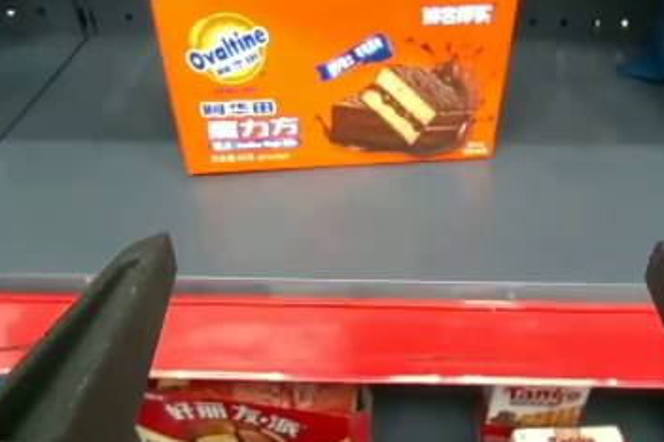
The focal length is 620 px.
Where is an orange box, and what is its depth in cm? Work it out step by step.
Pixel: (339, 57)
Endpoints: (165, 69), (507, 61)
Span in the image = √((507 − 165)² + (69 − 61)²) = 342 px
Physical span ≈ 18.1 cm
Distance from the camera = focal length × physical span / span in the image = 620 × 18.1 / 342 = 32.8 cm
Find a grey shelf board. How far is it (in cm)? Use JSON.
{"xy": [532, 225], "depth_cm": 33.0}
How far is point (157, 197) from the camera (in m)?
0.341
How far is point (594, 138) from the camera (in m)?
0.397
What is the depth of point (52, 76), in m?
0.447
